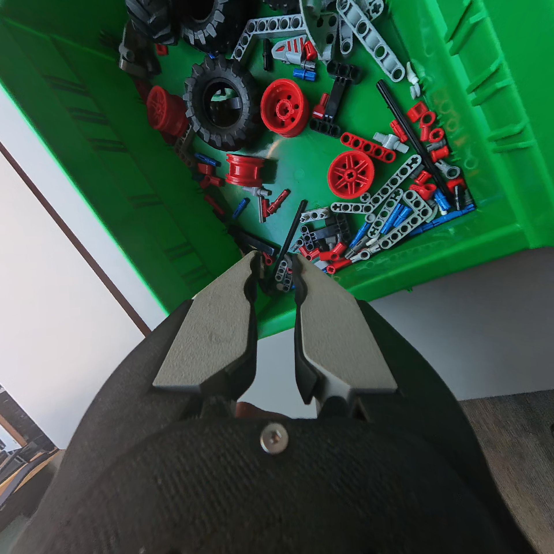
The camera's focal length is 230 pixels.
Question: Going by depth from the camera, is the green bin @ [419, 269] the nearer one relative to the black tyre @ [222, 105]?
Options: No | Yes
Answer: Yes

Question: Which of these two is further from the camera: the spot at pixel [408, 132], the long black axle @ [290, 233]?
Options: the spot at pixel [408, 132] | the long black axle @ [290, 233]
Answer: the long black axle @ [290, 233]

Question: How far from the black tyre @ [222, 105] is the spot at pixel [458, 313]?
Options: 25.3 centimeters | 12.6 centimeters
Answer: 25.3 centimeters

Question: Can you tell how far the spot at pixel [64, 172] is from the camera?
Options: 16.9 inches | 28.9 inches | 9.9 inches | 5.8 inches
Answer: 5.8 inches

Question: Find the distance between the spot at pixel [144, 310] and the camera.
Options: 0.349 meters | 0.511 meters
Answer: 0.349 meters

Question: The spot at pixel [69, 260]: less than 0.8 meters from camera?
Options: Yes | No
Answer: Yes

